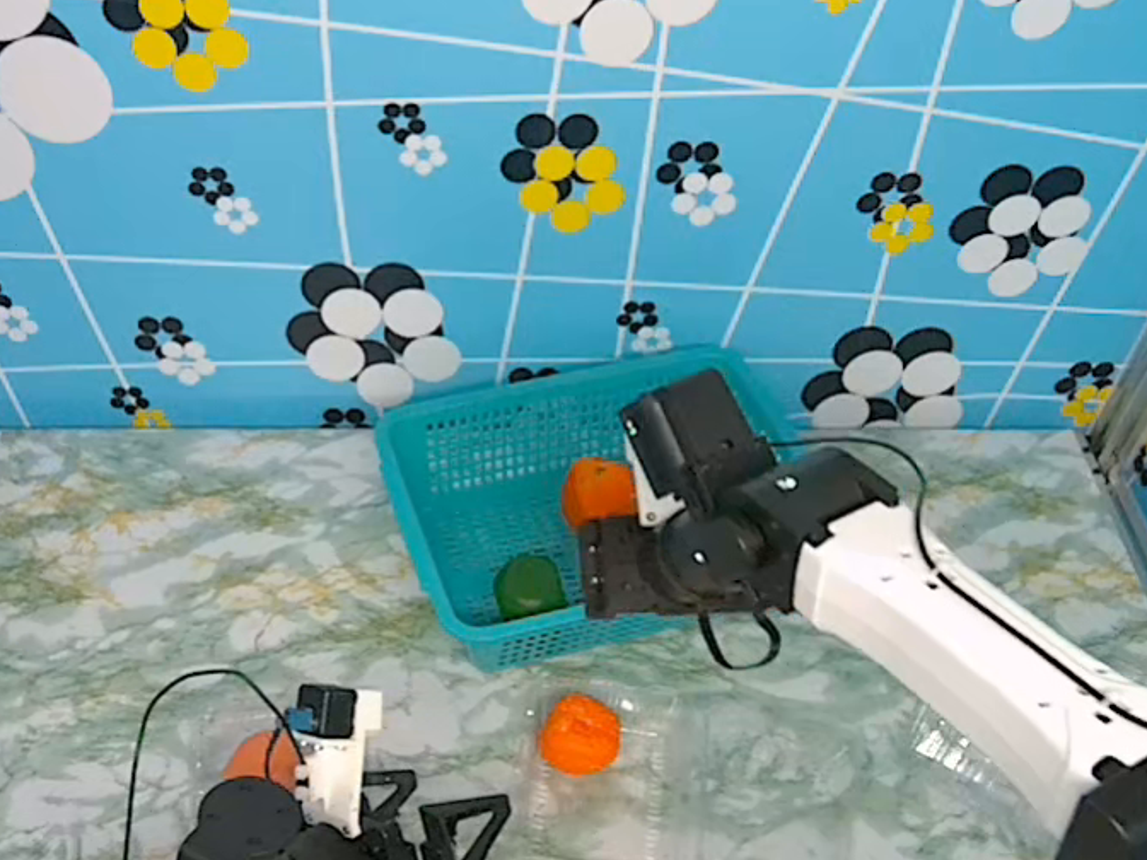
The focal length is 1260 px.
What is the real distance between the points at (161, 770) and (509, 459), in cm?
42.2
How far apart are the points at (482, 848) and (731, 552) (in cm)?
26.7
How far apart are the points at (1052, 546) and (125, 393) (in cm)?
88.6
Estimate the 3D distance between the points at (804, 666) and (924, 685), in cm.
48.2
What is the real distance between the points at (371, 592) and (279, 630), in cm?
8.8
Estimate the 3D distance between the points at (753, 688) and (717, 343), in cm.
34.2
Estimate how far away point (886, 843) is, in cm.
95.9
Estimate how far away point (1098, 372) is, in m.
1.204
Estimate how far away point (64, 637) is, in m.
1.085
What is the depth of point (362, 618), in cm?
109.8
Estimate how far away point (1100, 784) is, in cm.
49.8
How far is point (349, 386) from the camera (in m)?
1.230
